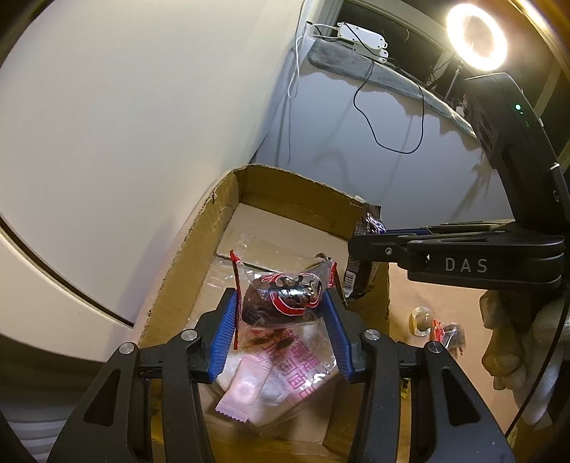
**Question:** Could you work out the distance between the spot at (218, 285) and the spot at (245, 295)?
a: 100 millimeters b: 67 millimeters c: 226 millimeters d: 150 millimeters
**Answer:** a

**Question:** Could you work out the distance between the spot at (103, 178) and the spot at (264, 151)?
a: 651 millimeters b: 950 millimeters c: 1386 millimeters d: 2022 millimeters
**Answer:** a

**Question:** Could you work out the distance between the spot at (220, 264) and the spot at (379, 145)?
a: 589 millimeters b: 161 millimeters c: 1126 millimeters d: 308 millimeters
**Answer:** a

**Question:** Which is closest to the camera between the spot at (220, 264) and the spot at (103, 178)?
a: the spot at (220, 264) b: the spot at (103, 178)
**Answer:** b

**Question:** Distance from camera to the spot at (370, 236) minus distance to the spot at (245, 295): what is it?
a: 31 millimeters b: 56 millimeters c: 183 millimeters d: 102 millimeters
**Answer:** a

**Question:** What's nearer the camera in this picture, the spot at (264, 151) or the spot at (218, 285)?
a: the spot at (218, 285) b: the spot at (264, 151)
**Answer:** a

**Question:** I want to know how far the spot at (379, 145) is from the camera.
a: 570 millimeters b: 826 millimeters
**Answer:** a

